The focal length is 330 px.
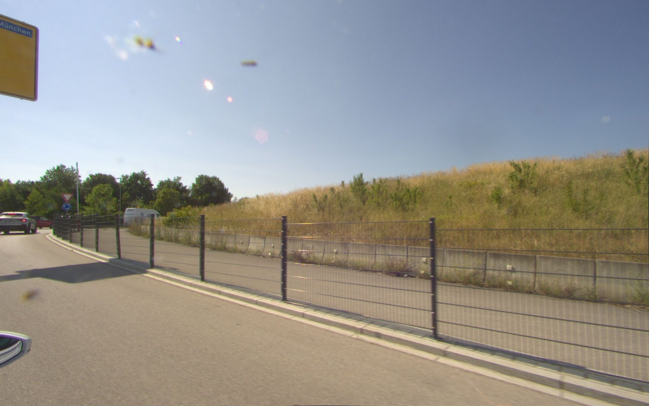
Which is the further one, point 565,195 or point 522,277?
point 565,195

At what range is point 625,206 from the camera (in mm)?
11211

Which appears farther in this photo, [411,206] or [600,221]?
[411,206]

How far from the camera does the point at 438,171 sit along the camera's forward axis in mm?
24009

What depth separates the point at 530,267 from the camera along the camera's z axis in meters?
7.32

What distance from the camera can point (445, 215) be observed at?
1475cm

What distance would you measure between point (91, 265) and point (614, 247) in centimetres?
1469

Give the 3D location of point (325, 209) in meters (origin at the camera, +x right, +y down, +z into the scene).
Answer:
(0.01, 0.00, 19.40)

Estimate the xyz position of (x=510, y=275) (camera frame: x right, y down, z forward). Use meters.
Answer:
(4.19, 1.44, 7.47)

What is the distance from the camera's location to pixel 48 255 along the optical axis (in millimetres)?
11337

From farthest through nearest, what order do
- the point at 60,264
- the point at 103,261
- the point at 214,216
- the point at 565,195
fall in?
the point at 214,216 > the point at 565,195 > the point at 103,261 > the point at 60,264

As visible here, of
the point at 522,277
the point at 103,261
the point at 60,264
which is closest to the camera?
the point at 522,277

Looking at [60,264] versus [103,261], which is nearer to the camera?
[60,264]

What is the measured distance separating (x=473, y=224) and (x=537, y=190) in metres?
4.60

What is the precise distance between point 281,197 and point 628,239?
20.6 meters

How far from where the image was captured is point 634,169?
13.3m

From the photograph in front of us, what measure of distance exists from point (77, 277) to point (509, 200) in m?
14.6

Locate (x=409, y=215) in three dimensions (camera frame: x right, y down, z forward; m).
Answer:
(4.08, 0.26, 15.96)

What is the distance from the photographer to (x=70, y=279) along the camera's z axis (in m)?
7.39

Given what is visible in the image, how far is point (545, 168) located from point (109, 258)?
2023 cm

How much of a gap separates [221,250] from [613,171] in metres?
18.2

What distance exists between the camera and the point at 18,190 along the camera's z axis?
76980 mm

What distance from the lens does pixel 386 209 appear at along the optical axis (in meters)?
17.4
